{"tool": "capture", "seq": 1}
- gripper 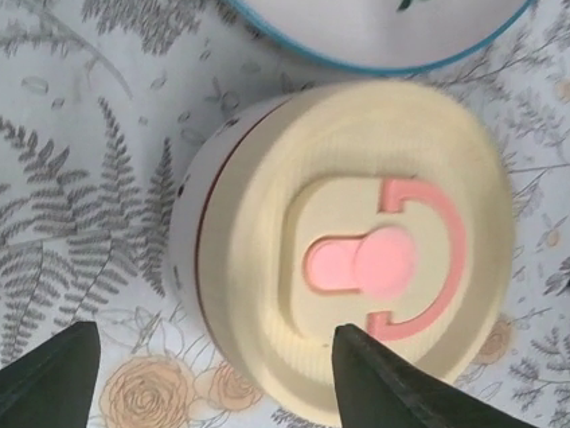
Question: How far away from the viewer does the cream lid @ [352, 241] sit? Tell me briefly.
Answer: Maybe 7.3 in.

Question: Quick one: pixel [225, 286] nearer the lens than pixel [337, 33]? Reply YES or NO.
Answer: YES

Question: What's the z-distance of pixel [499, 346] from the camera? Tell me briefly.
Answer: Maybe 12.6 in.

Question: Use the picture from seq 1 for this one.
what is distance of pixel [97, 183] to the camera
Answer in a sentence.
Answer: It's 8.2 in away.

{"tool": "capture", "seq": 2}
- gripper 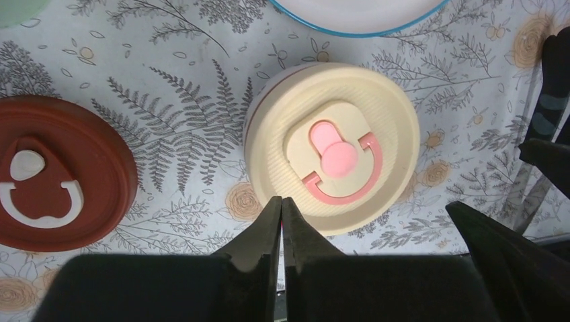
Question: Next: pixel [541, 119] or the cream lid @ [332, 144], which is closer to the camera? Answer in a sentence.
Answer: Pretty sure it's the cream lid @ [332, 144].

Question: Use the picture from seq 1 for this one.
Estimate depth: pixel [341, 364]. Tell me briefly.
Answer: Roughly 5.4 in from the viewpoint.

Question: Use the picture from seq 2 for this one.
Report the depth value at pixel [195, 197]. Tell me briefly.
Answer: Estimated at 9.6 in.

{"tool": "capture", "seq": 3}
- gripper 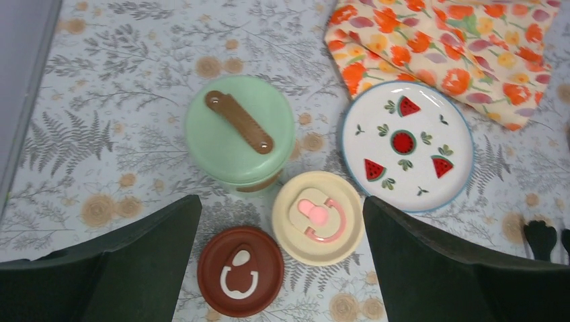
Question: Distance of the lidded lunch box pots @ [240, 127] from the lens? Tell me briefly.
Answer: 10.2 in, roughly.

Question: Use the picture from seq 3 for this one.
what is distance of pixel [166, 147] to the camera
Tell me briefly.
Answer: Approximately 16.6 in.

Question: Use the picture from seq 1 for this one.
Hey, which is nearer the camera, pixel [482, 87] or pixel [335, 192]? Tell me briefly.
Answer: Looks like pixel [335, 192].

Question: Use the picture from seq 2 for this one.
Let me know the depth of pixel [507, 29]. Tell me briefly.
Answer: 9.6 in.

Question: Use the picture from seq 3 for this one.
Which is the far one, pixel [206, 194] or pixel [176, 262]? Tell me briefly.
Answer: Looks like pixel [206, 194].

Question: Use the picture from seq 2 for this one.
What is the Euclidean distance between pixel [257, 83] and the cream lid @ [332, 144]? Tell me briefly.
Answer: Approximately 3.2 in.

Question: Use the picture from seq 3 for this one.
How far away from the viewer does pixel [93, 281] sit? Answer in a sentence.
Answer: That's 2.6 in.

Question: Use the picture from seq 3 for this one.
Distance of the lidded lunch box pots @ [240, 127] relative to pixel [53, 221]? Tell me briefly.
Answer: Best guess: 12.8 in.

